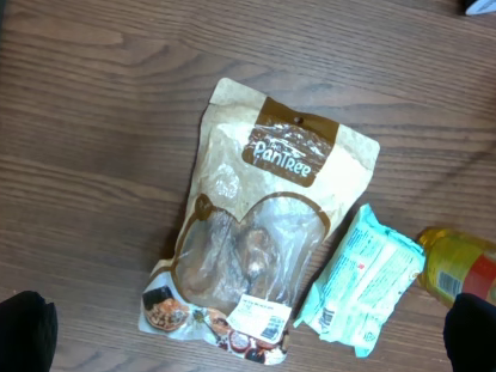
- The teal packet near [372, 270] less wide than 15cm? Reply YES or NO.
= YES.
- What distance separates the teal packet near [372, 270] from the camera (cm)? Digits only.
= 33.8
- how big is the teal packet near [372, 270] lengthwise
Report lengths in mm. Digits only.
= 116
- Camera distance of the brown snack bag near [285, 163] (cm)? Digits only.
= 33.7
